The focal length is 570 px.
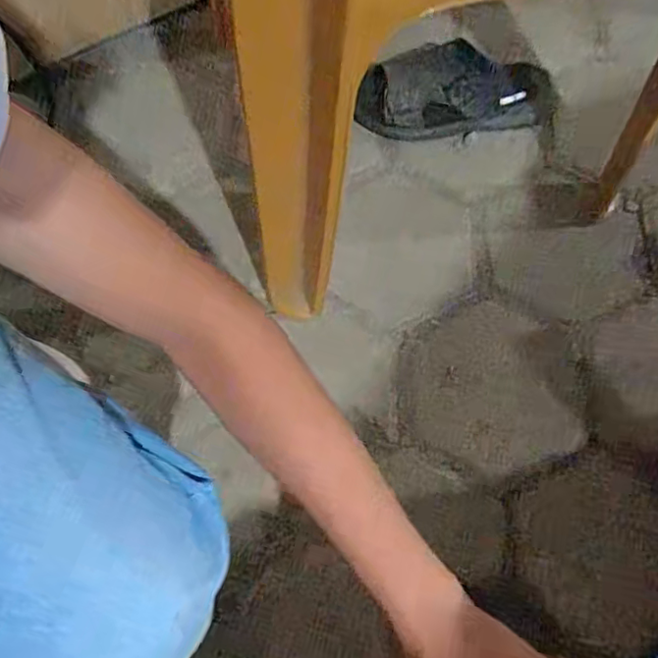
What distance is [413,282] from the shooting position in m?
0.688

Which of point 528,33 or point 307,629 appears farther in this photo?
point 528,33

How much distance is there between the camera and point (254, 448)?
378 mm

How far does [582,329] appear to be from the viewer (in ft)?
2.103

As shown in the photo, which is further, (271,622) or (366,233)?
(366,233)

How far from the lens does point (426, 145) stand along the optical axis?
0.743m

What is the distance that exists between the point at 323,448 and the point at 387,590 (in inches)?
3.96

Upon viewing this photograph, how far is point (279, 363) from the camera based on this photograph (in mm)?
354

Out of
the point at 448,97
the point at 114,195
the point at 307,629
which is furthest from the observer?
the point at 448,97

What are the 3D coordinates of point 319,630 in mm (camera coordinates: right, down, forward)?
(-9, 295, 563)

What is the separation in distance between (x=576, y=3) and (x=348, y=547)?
2.244 ft

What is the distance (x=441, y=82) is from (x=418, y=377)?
1.172ft

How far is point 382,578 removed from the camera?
1.202 feet

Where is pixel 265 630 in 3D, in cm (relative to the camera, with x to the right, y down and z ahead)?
(-6.3, 29.9, 57.0)

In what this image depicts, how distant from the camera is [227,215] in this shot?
31.55 inches

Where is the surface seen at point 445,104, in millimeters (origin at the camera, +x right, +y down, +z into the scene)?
(144, -277, 709)

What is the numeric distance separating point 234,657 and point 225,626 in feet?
0.096

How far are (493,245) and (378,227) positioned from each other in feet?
0.467

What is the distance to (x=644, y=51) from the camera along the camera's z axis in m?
0.770

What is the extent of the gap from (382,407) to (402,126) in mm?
361

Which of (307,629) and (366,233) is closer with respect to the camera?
(307,629)

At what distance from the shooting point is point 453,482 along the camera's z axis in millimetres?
613

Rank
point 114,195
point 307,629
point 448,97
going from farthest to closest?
1. point 448,97
2. point 307,629
3. point 114,195
